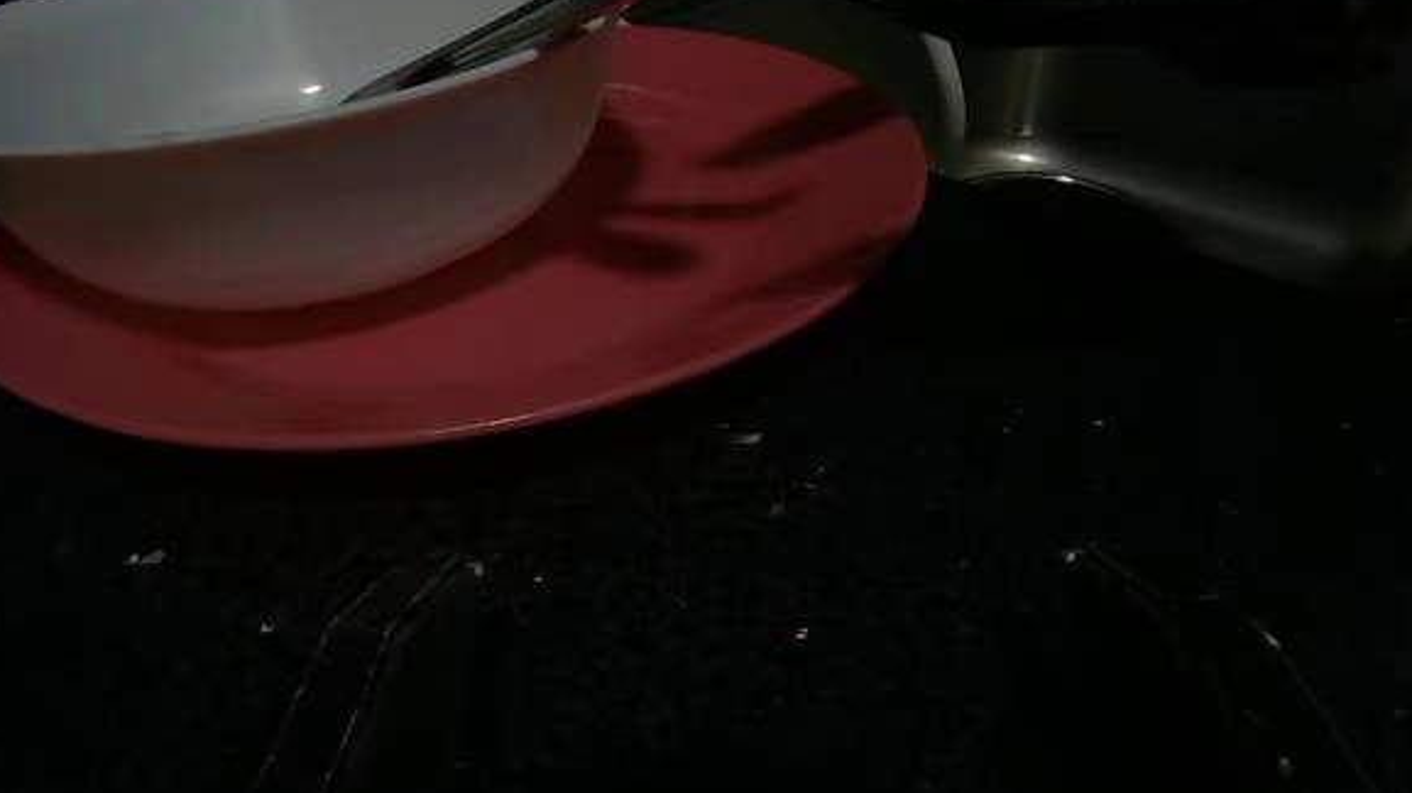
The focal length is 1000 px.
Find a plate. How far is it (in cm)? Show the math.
Location: (718, 268)
Edge pixels: (24, 397), (913, 127)
Size in the image = √((913 - 24)² + (397 - 127)²) = 929 px
Physical size ≈ 18.5 cm
Distance = focal length × physical size / size in the image = 1000 × 18.5 / 929 = 19.9 cm
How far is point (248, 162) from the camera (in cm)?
15.5
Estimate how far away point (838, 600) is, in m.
0.145
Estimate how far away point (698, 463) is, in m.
0.171
